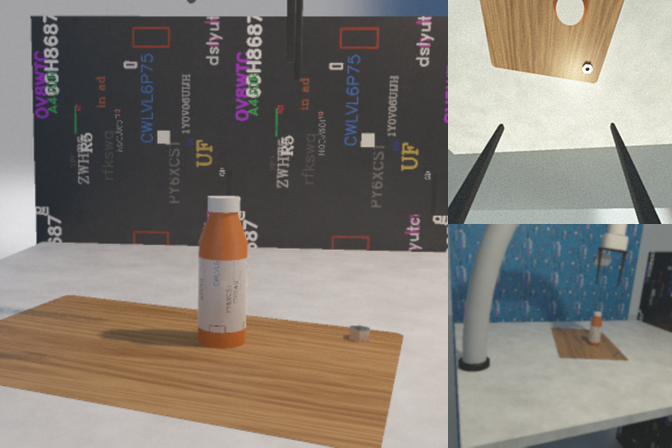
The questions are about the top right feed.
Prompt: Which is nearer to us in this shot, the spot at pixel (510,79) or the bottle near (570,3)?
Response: That would be the bottle near (570,3).

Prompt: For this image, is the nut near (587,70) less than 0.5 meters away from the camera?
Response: yes

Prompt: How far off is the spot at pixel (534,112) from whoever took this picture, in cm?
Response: 45.6 centimeters, roughly.

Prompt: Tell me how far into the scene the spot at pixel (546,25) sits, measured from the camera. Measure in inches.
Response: It's roughly 11.6 inches from the lens.

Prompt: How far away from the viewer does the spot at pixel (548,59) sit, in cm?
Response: About 34.1 centimeters.

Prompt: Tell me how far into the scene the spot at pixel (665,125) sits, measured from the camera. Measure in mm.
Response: About 451 millimeters.

